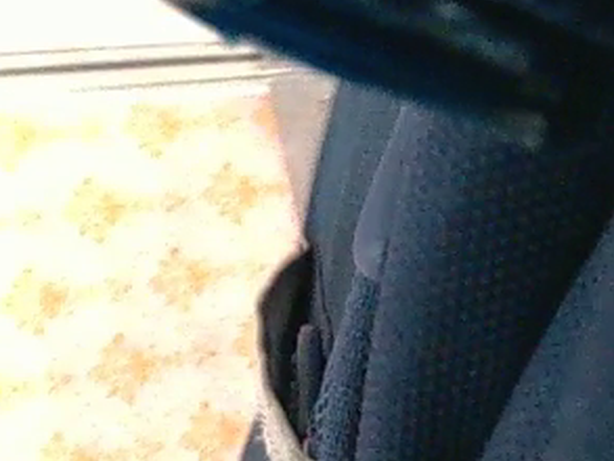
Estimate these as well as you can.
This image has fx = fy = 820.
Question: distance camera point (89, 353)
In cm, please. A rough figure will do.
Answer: 72 cm

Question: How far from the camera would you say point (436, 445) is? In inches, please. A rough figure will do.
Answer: 3 in

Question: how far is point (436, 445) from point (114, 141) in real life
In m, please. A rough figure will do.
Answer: 0.72 m

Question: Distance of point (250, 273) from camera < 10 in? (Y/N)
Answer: N

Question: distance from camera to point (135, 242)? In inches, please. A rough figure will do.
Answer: 30 in

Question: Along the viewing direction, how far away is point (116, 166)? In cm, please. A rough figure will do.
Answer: 76 cm

